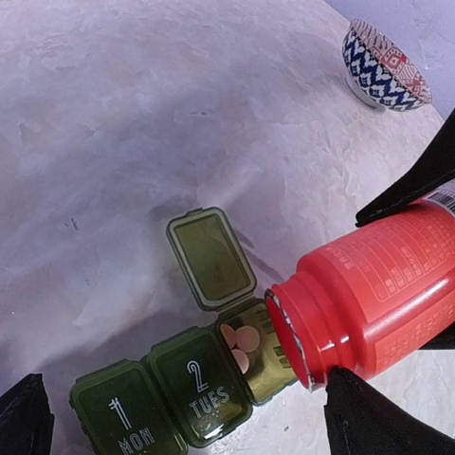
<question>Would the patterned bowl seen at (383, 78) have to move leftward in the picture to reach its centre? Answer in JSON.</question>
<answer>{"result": "yes"}</answer>
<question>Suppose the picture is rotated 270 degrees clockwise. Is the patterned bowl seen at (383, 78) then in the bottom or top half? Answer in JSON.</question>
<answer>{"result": "top"}</answer>
